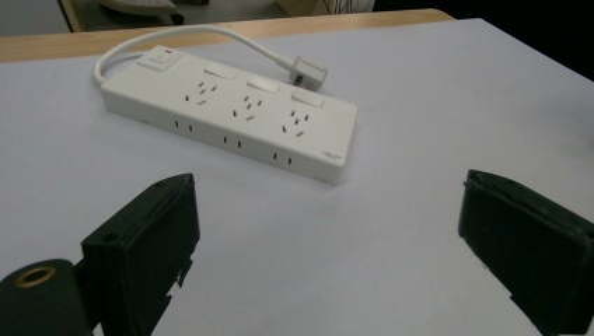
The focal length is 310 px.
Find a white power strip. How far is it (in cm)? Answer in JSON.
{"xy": [245, 114], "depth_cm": 25.8}
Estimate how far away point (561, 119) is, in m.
0.390
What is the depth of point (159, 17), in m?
1.687
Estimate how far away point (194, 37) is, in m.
0.420
